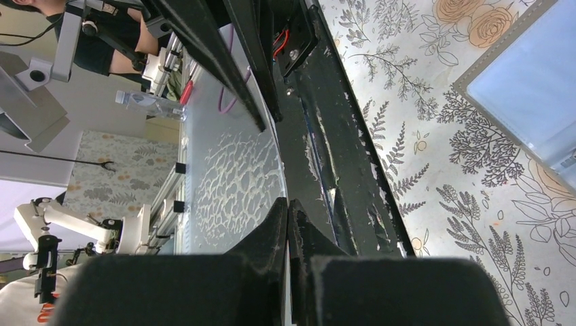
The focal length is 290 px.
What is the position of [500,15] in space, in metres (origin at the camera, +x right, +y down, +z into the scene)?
(0.140, -0.101, 0.194)

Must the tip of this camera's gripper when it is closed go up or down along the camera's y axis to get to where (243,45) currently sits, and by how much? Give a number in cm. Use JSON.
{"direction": "up", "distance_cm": 7.4}

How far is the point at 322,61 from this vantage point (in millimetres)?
350

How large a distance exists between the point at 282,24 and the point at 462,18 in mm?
265

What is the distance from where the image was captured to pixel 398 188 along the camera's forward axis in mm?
233

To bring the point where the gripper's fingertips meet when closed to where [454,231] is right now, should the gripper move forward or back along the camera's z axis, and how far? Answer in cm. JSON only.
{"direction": "forward", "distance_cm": 4.3}

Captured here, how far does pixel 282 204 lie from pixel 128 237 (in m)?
0.835

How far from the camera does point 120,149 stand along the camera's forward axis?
2083 mm

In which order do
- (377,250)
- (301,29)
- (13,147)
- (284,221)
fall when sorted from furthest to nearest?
1. (13,147)
2. (301,29)
3. (377,250)
4. (284,221)

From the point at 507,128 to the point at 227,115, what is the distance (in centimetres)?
47.8

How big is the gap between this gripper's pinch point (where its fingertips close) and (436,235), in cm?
11.7

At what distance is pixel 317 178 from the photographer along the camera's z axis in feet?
1.024

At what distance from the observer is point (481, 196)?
7.19 inches

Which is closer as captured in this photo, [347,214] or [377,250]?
[377,250]

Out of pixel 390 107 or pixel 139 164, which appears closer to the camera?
pixel 390 107

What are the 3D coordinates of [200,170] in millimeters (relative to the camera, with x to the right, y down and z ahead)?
(-196, 9, 637)

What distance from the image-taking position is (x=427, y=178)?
215 mm

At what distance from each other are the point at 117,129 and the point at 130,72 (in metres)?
1.037

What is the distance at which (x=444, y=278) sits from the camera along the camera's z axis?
0.103 feet

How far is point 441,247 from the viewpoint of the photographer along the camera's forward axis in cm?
19.6

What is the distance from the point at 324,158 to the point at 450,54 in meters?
0.147

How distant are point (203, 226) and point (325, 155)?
340 millimetres

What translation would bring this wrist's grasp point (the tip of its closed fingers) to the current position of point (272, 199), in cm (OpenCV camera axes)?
(-2.3, 2.3, 22.5)

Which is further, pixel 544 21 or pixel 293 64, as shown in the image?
pixel 293 64

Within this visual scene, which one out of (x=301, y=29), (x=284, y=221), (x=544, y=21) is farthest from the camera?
(x=301, y=29)

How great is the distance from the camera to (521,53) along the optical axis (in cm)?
16.0

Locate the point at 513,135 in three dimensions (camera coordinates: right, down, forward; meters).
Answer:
(0.127, -0.018, 0.166)
